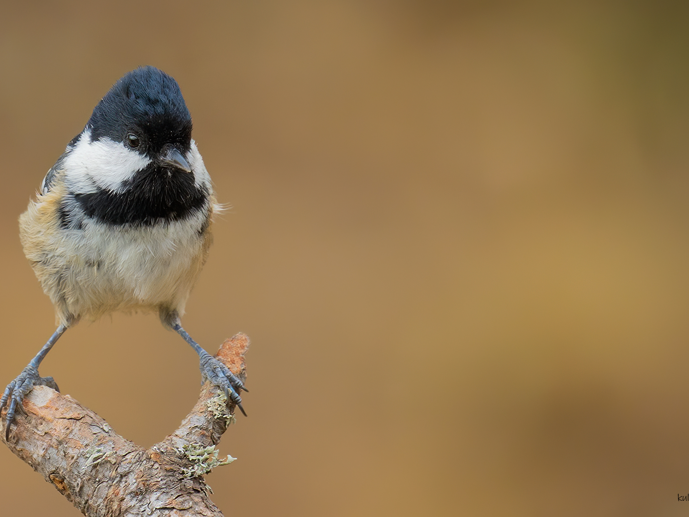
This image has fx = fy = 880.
distance the bird at (122, 223) to the spot at (86, 240) - 1 centimeter
estimated 3D distance, the spot at (114, 226) to the spot at (120, 146) - 2 centimeters
the bird at (122, 223) camera depth - 20 centimeters
